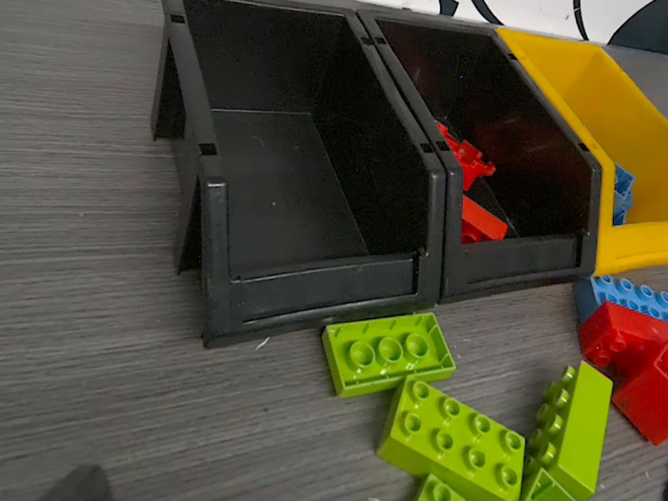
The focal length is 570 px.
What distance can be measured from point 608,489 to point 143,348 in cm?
24.5

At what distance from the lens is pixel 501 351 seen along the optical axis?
0.336 meters

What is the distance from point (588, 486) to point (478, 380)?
74 millimetres

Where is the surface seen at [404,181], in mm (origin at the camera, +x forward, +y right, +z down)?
(301, 39, -36)

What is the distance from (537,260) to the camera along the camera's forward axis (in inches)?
12.79

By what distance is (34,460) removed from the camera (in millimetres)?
234

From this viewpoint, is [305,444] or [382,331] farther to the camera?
[382,331]

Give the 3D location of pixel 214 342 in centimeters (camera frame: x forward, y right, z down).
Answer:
(25.3, -5.0, 3.5)

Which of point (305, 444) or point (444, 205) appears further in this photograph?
point (444, 205)

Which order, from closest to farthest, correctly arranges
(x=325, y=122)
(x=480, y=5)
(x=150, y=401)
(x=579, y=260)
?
(x=150, y=401) → (x=579, y=260) → (x=325, y=122) → (x=480, y=5)

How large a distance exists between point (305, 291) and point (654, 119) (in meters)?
0.321

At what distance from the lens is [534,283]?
1.075 feet

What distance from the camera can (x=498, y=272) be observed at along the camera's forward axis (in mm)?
313

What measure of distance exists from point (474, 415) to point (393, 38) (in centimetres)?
24.2

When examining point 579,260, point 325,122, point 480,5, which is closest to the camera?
point 579,260

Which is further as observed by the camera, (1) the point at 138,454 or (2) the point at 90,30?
(2) the point at 90,30

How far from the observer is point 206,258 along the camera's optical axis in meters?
0.240

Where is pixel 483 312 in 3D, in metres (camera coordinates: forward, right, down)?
(0.350, 0.094, 0.034)

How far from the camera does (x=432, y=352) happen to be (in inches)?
11.81

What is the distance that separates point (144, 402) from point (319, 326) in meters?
0.081

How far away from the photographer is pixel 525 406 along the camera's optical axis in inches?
12.49

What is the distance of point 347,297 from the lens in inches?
10.85

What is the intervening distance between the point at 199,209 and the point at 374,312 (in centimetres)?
9.8
